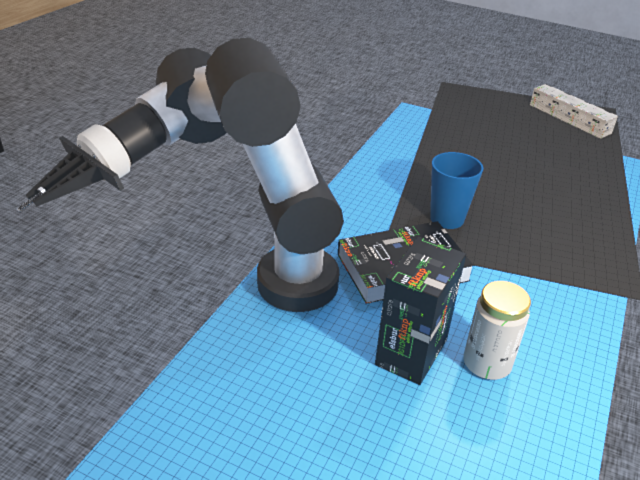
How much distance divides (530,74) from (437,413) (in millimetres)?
2692

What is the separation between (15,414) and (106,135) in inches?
39.15

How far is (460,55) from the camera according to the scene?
329.5cm

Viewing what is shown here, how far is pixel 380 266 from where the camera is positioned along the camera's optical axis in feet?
3.162

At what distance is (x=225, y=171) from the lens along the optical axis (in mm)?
2349

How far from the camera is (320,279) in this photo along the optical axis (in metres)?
0.932

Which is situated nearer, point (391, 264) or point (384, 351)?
point (384, 351)

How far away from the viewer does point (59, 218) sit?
6.855 ft

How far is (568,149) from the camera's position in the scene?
1327mm

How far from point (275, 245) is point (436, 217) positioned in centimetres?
31.9

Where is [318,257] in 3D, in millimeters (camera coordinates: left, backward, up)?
(2, -911, -24)

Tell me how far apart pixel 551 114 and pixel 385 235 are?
644 mm

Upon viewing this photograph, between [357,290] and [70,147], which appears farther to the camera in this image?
[357,290]

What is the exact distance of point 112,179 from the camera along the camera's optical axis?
0.759 m

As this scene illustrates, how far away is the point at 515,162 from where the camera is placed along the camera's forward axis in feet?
4.193

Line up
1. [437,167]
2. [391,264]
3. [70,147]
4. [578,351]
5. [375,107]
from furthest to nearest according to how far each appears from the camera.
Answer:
1. [375,107]
2. [437,167]
3. [391,264]
4. [578,351]
5. [70,147]

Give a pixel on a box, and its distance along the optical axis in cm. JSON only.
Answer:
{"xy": [418, 309], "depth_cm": 76.2}

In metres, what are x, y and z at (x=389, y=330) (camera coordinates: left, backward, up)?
(-0.085, -0.805, -0.111)
